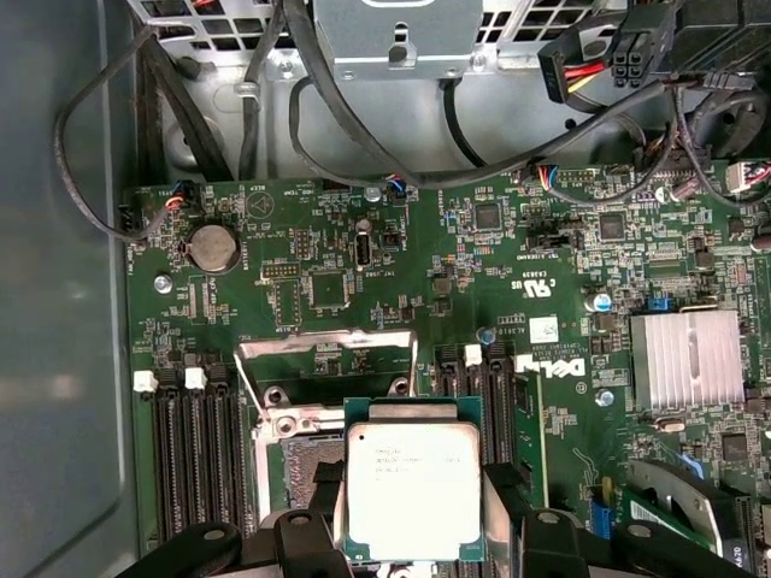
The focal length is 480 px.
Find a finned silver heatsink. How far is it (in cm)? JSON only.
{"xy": [687, 357], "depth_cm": 20.8}
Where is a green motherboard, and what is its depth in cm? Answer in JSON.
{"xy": [363, 271], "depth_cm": 21.4}
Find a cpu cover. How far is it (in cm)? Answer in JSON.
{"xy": [327, 349], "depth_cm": 21.2}
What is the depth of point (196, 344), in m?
0.21
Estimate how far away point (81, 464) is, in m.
0.17
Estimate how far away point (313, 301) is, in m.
0.21
